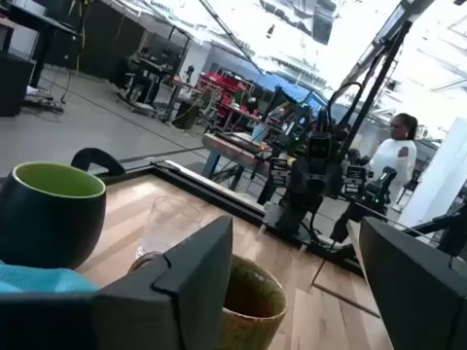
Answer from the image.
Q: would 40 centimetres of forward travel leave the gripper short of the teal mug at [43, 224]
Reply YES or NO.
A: NO
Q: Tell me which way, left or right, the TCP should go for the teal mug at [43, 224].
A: I'm going with left.
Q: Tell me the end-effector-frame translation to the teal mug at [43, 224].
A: It's 22.9 centimetres left, 8.7 centimetres down and 16.5 centimetres forward in the gripper's frame.
